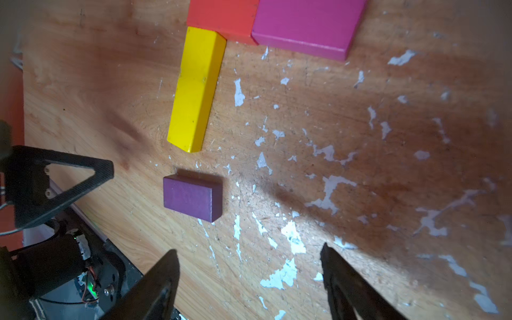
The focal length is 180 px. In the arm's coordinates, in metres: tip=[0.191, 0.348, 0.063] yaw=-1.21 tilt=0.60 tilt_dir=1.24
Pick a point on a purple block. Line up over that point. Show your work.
Purple block: at (192, 197)
Going straight down, the gripper lands at: (281, 221)
Error right in the image ≈ -0.075 m
Error up in the image ≈ 0.011 m
Image right, in the arm's axes = (cos(yaw), sin(yaw)) = (cos(-1.21), sin(-1.21)) = (0.353, -0.936)
Image up, in the arm's axes = (-sin(yaw), cos(yaw)) = (0.936, 0.353)
Move = error right * image right + error up * image up = -0.075 * (0.353, -0.936) + 0.011 * (0.936, 0.353) = (-0.016, 0.074) m
New position = tip + move = (0.191, 0.348) + (-0.016, 0.074) = (0.175, 0.422) m
Distance to move = sqrt((-0.016)^2 + 0.074^2) = 0.076 m
Lined up before the move (within 0.02 m)? 0.076 >= 0.02, so no
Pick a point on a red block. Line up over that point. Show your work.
Red block: at (226, 17)
Going straight down, the gripper lands at: (281, 221)
Error right in the image ≈ -0.037 m
Error up in the image ≈ 0.139 m
Image right, in the arm's axes = (cos(yaw), sin(yaw)) = (cos(-1.21), sin(-1.21)) = (0.353, -0.936)
Image up, in the arm's axes = (-sin(yaw), cos(yaw)) = (0.936, 0.353)
Move = error right * image right + error up * image up = -0.037 * (0.353, -0.936) + 0.139 * (0.936, 0.353) = (0.117, 0.084) m
New position = tip + move = (0.191, 0.348) + (0.117, 0.084) = (0.308, 0.432) m
Distance to move = sqrt(0.117^2 + 0.084^2) = 0.144 m
Lined up before the move (within 0.02 m)? 0.144 >= 0.02, so no
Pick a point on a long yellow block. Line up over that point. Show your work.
Long yellow block: at (205, 43)
Going straight down, the gripper lands at: (281, 221)
Error right in the image ≈ -0.059 m
Error up in the image ≈ 0.128 m
Image right, in the arm's axes = (cos(yaw), sin(yaw)) = (cos(-1.21), sin(-1.21)) = (0.353, -0.936)
Image up, in the arm's axes = (-sin(yaw), cos(yaw)) = (0.936, 0.353)
Move = error right * image right + error up * image up = -0.059 * (0.353, -0.936) + 0.128 * (0.936, 0.353) = (0.099, 0.100) m
New position = tip + move = (0.191, 0.348) + (0.099, 0.100) = (0.290, 0.448) m
Distance to move = sqrt(0.099^2 + 0.100^2) = 0.141 m
Lined up before the move (within 0.02 m)? 0.141 >= 0.02, so no
